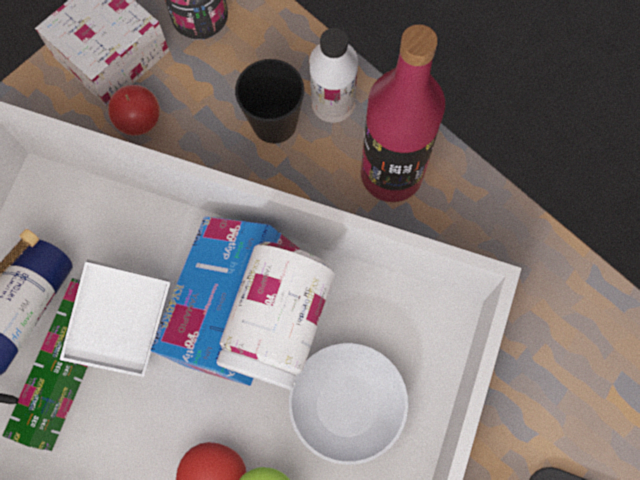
The tray located at (115, 318) sits eighty-four centimetres from the camera.
The camera is separated from the bottle located at (402, 120) by seventy-five centimetres.
Point (279, 120) lies at roughly eighty-eight centimetres from the camera.
In this photo, of point (236, 3) and the jar located at (276, 314), the one closer to the camera is the jar located at (276, 314).
The box located at (48, 385) sits eighty-four centimetres from the camera.
Measured from the camera, point (242, 470) is eighty-one centimetres away.
The depth of point (317, 224) is eighty-four centimetres.
The distance from the camera to point (68, 166) is ninety-six centimetres.
